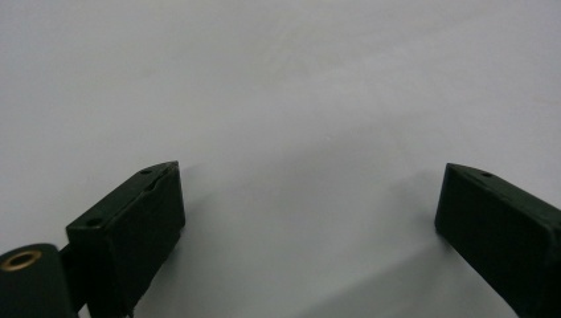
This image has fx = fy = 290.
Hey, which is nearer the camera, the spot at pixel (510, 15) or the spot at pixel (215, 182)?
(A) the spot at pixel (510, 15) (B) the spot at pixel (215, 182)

B

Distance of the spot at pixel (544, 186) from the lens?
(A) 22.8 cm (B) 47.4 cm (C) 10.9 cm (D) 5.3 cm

C

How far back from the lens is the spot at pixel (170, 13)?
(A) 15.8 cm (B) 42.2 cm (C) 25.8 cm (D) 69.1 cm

A

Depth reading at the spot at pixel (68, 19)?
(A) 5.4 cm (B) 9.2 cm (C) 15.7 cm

C

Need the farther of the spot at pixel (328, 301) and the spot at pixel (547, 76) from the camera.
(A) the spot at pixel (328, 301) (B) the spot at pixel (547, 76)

B

